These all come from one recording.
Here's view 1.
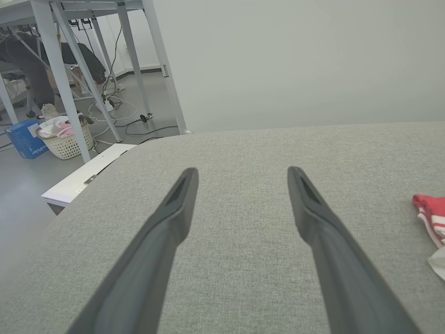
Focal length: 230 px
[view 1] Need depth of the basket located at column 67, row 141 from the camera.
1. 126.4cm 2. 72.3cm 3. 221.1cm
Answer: 1
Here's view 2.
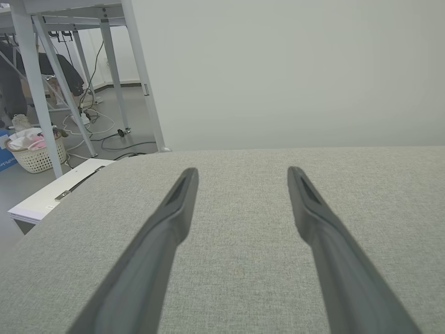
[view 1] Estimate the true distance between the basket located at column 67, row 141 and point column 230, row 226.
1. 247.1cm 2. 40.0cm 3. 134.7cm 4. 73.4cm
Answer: 3
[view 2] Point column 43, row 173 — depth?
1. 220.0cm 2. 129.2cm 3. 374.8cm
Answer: 2
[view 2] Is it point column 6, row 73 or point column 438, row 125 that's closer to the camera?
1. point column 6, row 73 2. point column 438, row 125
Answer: 2
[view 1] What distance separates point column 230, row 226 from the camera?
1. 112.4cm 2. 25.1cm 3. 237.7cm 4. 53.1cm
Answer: 2
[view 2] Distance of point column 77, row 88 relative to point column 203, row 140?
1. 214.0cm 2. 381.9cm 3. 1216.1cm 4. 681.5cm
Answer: 1
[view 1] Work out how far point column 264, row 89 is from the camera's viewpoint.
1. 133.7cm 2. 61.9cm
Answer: 2
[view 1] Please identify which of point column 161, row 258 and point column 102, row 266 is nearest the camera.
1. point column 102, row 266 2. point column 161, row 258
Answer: 2
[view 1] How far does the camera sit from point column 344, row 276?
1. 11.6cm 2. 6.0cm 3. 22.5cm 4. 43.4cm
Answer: 2
